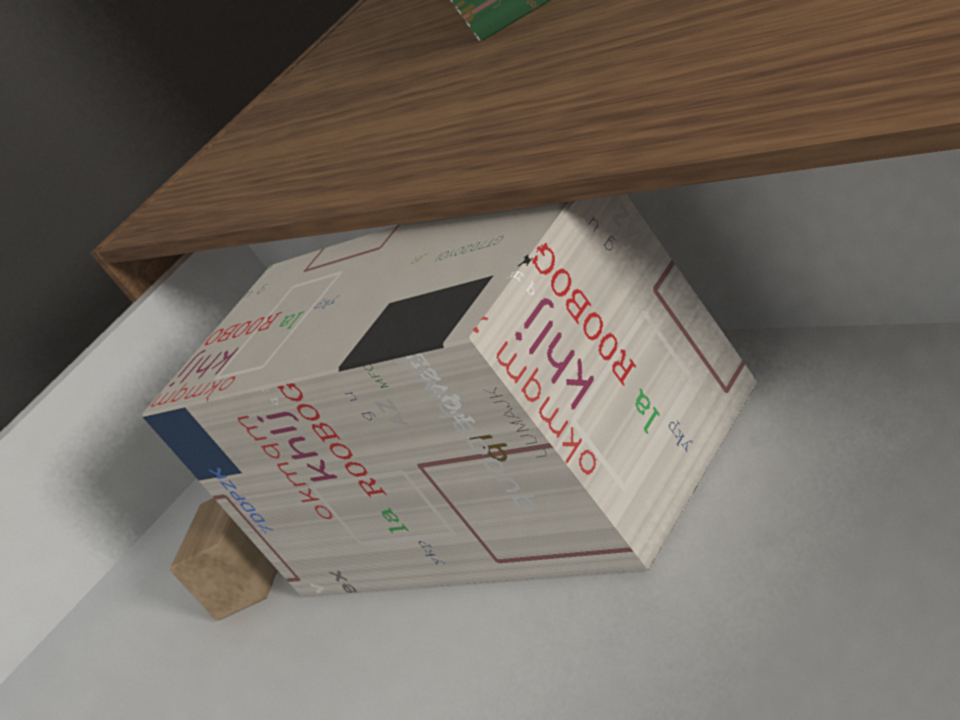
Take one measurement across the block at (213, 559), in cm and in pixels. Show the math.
Actual span ≈ 3.0 cm
Endpoints: (188, 530), (253, 604)
Span in the image = sqrt((253 - 188)^2 + (604 - 530)^2) = 98 px
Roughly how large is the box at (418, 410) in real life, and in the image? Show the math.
Actual span ≈ 15.4 cm
Endpoints: (167, 444), (746, 367)
Span in the image = sqrt((746 - 167)^2 + (444 - 367)^2) = 584 px
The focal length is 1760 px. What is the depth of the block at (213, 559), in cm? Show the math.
Depth = focal length * actual span / span in the image = 1760 * 3.0 / 98 = 53.9 cm
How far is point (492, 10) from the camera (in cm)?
51.2
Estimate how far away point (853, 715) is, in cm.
31.8
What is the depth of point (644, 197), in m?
0.44
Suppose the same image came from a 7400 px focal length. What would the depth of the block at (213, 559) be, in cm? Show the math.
Depth = focal length * actual span / span in the image = 7400 * 3.0 / 98 = 226.5 cm
